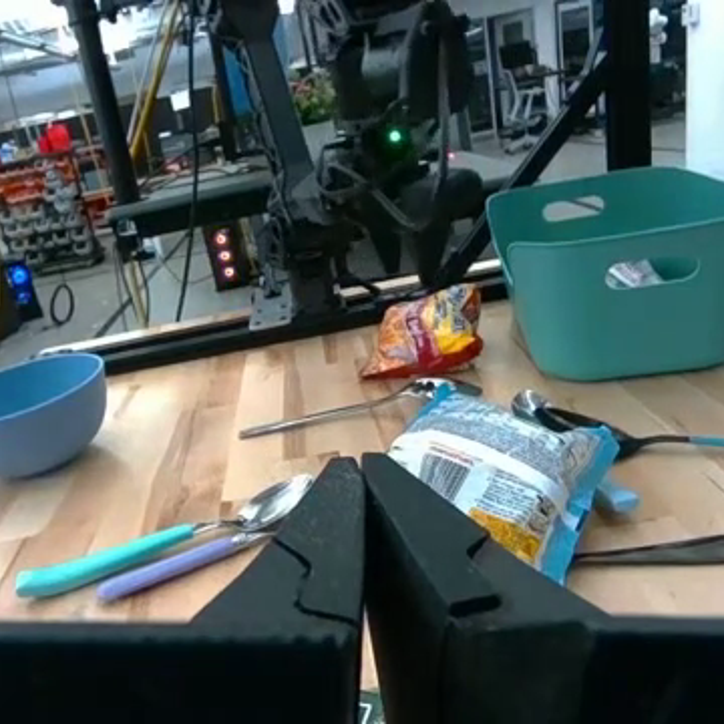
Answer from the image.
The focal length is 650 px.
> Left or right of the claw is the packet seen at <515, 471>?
right
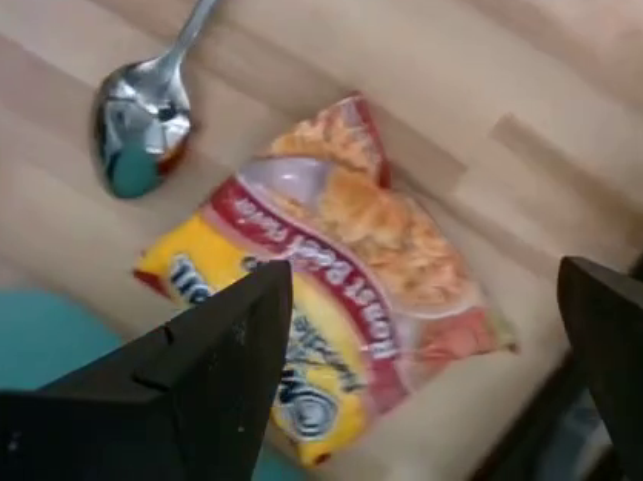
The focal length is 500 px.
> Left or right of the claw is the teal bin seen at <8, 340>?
left
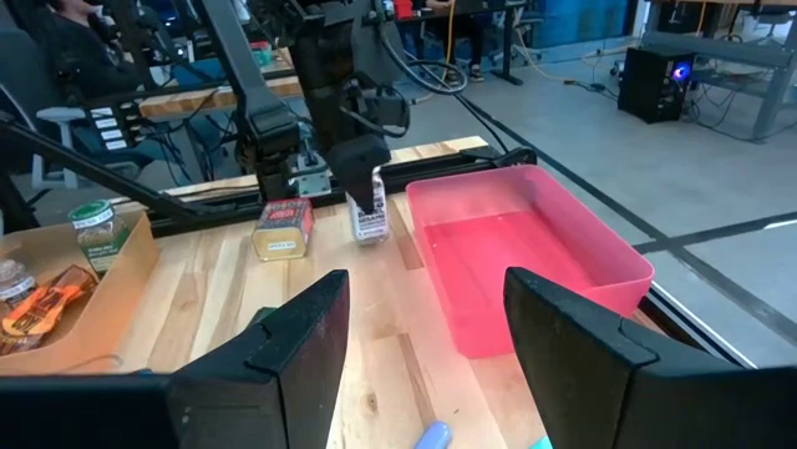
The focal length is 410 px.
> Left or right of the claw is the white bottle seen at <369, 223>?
left
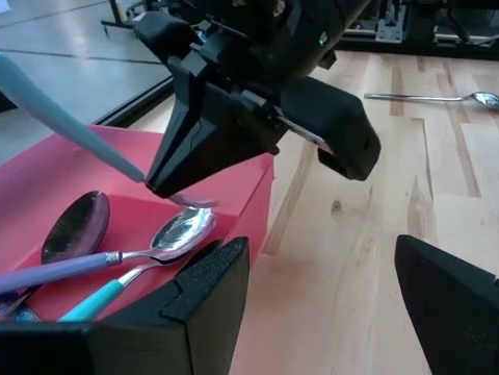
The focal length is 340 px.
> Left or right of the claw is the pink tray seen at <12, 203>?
left
